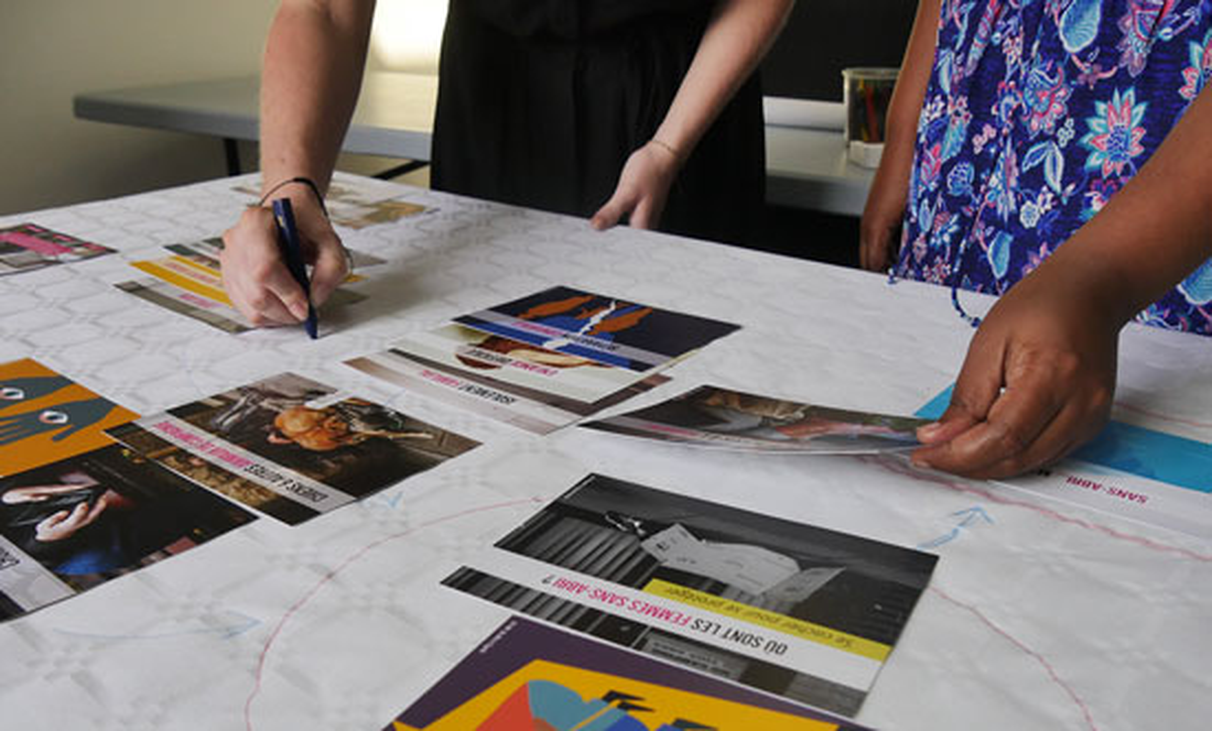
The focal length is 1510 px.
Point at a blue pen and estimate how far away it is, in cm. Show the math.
Location: (294, 258)
Endpoints: (278, 199), (316, 335)
Apparent size = sqrt((316 - 278)**2 + (335 - 199)**2) = 141 px
Physical size ~ 10.5 cm
Distance = focal length * physical size / apparent size = 1510 * 10.5 / 141 = 112.4 cm
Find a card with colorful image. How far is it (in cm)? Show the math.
Location: (763, 426)
Endpoints: (582, 426), (926, 421)
Apparent size = sqrt((926 - 582)**2 + (426 - 421)**2) = 344 px
Physical size ~ 21.0 cm
Distance = focal length * physical size / apparent size = 1510 * 21.0 / 344 = 92.2 cm
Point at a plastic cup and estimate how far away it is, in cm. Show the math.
Location: (867, 111)
Endpoints: (862, 164), (869, 67)
Apparent size = sqrt((869 - 862)**2 + (164 - 67)**2) = 97 px
Physical size ~ 12.5 cm
Distance = focal length * physical size / apparent size = 1510 * 12.5 / 97 = 194.6 cm
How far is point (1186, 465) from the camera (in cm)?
89.8
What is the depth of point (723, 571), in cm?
78.9
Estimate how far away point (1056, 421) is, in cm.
86.7
